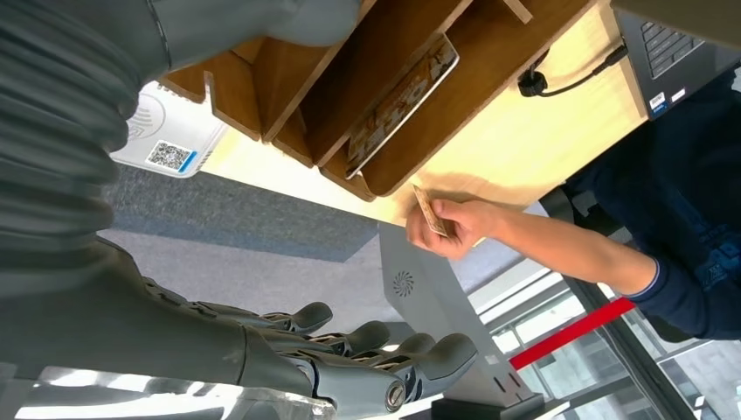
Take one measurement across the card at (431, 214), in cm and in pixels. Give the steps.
Physical size ≈ 6.3 cm
Edges: (417, 186), (442, 235)
Size in pixels = √((442 - 417)² + (235 - 186)²) = 55 px
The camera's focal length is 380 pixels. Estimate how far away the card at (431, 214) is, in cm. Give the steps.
Distance from the camera = focal length × physical size / size in pixels = 380 × 6.3 / 55 = 43.5 cm
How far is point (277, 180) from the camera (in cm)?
32.3
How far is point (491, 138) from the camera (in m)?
0.375
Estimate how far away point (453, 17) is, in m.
0.124
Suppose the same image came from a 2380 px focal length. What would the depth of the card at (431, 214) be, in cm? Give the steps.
Distance from the camera = focal length × physical size / size in pixels = 2380 × 6.3 / 55 = 272.6 cm
